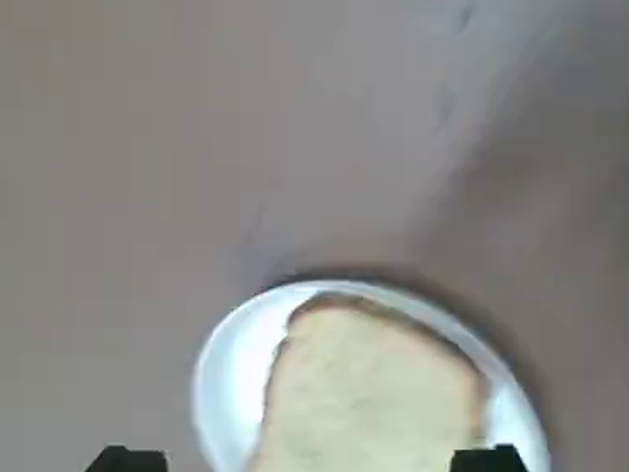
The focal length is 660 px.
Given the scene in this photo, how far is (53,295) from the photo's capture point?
40.6 centimetres

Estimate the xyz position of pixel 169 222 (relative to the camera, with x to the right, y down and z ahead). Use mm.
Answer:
(-74, -7, 347)

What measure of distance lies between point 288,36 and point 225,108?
0.155ft

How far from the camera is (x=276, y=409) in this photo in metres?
0.336

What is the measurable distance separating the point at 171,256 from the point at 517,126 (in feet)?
0.632

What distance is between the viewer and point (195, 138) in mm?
321

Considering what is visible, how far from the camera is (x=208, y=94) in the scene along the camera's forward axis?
30.9 centimetres

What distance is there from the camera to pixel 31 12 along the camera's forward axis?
1.092 feet

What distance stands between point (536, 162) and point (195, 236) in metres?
0.174

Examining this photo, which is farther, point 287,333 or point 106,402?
point 106,402

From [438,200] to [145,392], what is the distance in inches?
9.00

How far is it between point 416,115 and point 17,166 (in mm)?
232

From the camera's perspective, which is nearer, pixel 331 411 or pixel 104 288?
pixel 331 411

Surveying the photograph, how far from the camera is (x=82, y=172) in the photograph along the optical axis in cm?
35.9

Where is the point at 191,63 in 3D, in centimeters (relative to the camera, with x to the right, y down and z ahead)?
(-5.6, -7.8, 30.6)

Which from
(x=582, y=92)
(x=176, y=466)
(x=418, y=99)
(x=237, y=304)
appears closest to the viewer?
(x=582, y=92)

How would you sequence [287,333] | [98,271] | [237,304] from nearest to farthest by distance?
[287,333] → [237,304] → [98,271]

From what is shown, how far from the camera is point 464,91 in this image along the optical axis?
259 millimetres

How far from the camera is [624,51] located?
230 millimetres

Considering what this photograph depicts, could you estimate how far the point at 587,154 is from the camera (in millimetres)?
248

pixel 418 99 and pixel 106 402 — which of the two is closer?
pixel 418 99

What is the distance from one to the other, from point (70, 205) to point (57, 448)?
19.6cm

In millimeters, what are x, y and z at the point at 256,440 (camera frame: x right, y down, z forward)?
(-32, 113, 363)
